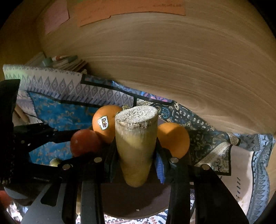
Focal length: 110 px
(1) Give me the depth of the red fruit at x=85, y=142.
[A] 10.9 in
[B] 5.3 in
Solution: [B]
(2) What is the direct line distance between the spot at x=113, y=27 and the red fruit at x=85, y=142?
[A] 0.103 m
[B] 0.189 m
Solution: [B]
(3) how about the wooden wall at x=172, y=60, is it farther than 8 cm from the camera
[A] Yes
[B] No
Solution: [A]
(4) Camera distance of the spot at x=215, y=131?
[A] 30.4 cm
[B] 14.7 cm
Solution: [B]
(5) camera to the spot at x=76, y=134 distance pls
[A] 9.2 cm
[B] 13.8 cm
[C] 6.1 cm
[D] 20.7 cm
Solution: [B]
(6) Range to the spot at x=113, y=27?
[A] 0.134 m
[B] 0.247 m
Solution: [A]
